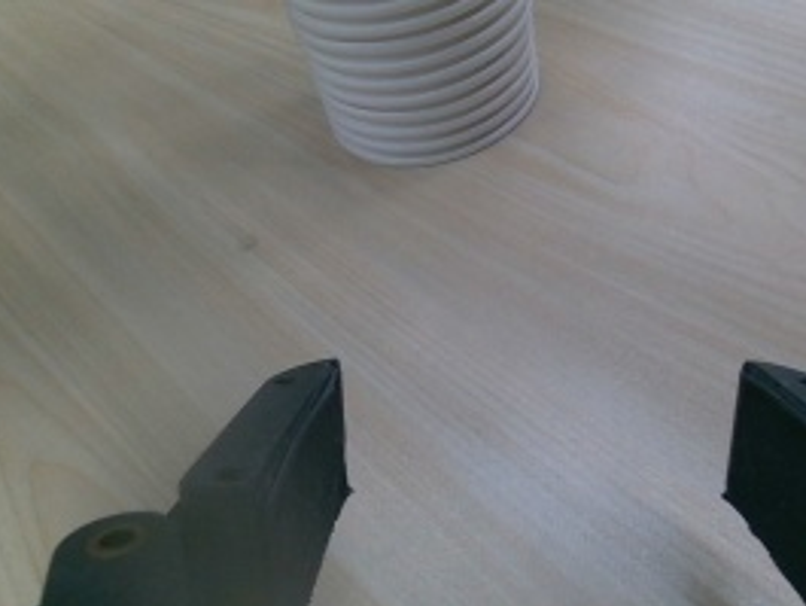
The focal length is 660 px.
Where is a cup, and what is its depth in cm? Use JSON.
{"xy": [424, 65], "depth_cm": 18.0}
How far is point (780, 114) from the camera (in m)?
0.19
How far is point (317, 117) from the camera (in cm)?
23.2
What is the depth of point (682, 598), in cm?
12.3
